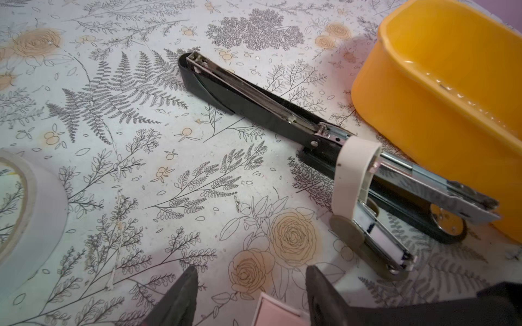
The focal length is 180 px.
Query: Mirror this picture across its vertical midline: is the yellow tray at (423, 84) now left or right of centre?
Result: left
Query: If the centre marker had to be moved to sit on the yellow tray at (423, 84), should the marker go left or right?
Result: right
